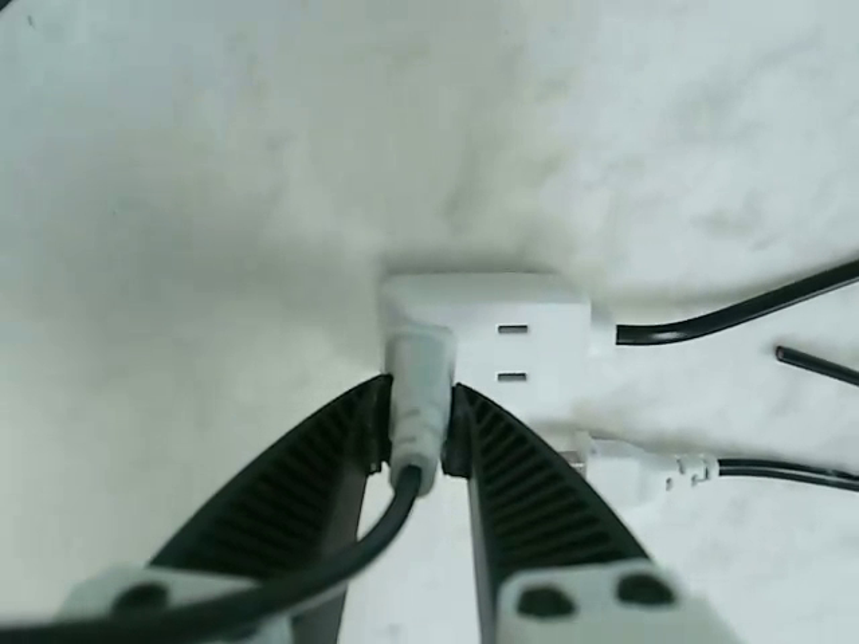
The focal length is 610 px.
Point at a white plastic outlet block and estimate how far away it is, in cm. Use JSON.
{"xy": [520, 328], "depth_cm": 14.4}
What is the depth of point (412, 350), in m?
0.131
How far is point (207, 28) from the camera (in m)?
0.134
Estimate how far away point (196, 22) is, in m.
0.134
